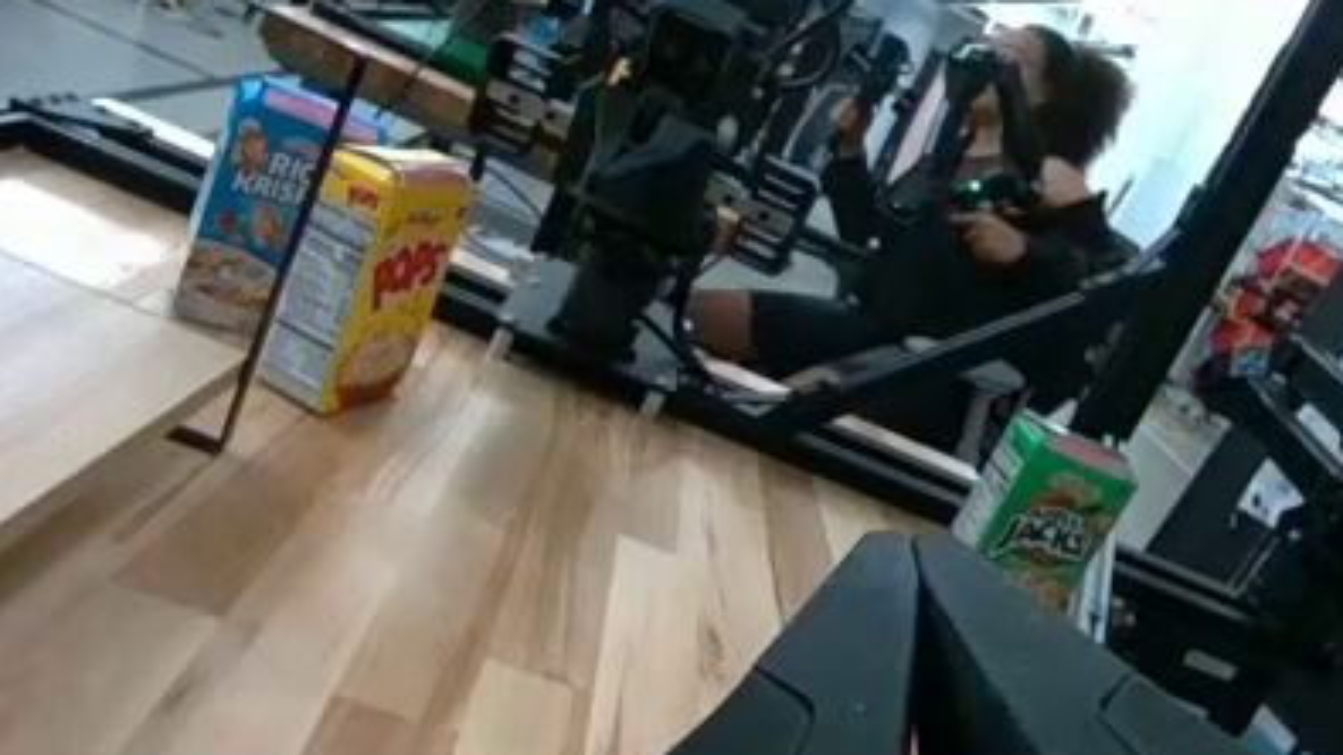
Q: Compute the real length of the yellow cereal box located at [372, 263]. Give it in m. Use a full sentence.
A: In real life, the yellow cereal box located at [372, 263] is about 0.134 metres long.
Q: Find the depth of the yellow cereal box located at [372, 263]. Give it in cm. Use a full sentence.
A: The yellow cereal box located at [372, 263] appears at a camera distance of 52.7 centimetres.
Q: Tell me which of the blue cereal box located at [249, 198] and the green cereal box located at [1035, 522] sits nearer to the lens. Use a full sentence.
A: Between the blue cereal box located at [249, 198] and the green cereal box located at [1035, 522], the one that comes first in depth is the blue cereal box.
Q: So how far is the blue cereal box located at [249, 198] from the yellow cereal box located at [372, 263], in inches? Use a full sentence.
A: The distance of the blue cereal box located at [249, 198] from the yellow cereal box located at [372, 263] is about 3.4 inches.
